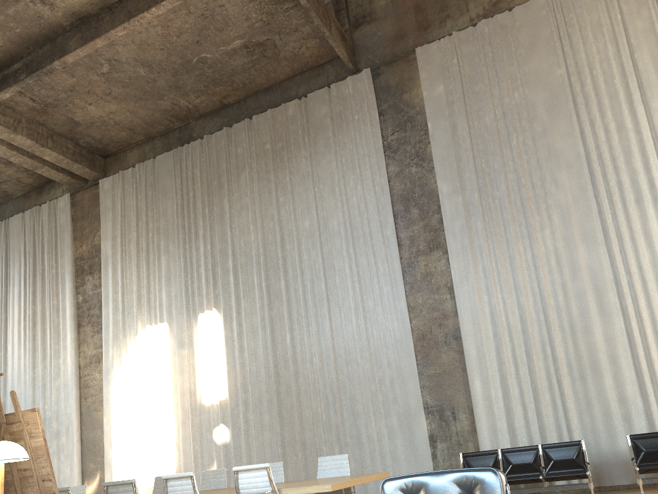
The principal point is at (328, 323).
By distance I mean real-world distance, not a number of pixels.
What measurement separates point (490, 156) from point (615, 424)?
508 centimetres

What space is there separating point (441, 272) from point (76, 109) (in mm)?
9125

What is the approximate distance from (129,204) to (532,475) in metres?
11.2

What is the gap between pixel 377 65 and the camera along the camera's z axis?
11660mm

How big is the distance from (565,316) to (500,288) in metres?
1.15

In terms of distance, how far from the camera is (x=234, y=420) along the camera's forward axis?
38.5ft

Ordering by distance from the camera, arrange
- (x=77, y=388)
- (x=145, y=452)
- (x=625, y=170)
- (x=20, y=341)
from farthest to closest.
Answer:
1. (x=20, y=341)
2. (x=77, y=388)
3. (x=145, y=452)
4. (x=625, y=170)

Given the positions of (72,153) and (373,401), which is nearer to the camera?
(373,401)

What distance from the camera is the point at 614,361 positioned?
29.0 ft

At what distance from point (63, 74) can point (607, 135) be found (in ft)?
35.0

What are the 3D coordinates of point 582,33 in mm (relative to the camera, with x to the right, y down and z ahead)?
(4423, -5049, 9853)

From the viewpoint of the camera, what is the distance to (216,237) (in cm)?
1271

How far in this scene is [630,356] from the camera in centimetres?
880

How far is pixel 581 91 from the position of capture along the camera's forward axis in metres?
9.76

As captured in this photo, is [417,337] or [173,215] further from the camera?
[173,215]

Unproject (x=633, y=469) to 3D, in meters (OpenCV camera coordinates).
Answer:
(4.60, 2.20, 8.53)

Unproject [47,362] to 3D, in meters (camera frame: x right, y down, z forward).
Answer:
(-7.24, 1.00, 14.53)

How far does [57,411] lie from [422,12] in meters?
12.4

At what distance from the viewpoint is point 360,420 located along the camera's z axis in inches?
414

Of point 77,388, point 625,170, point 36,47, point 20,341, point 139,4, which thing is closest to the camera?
point 625,170

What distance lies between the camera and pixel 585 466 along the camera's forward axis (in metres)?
8.03

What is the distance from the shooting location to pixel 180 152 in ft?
44.7
